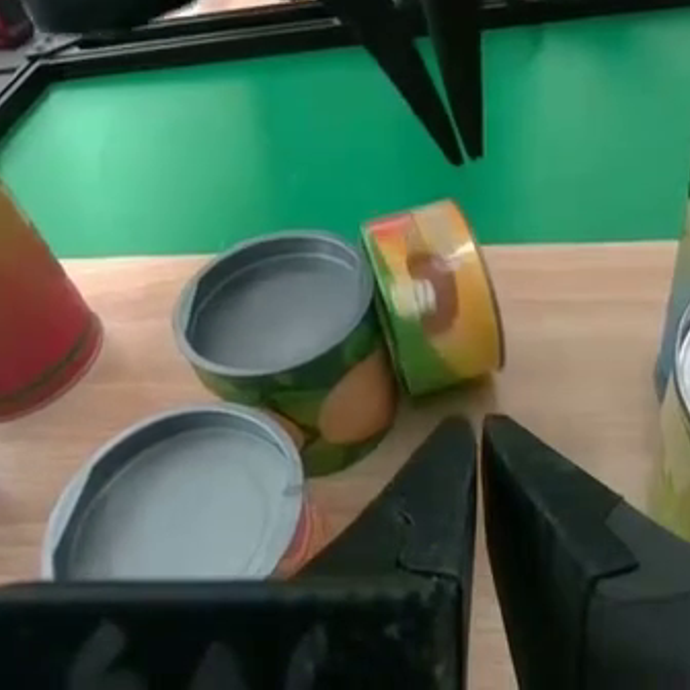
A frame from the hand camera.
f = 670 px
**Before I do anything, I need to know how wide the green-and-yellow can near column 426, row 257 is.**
About 3.3 cm across.

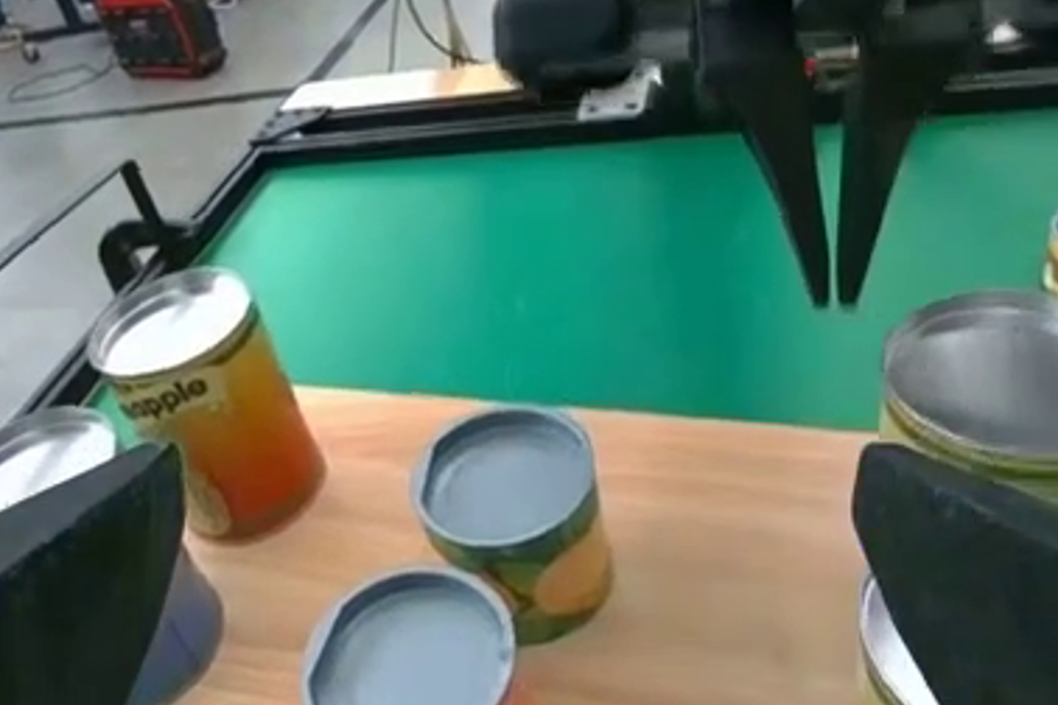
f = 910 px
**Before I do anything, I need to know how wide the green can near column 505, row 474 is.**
About 5.4 cm across.

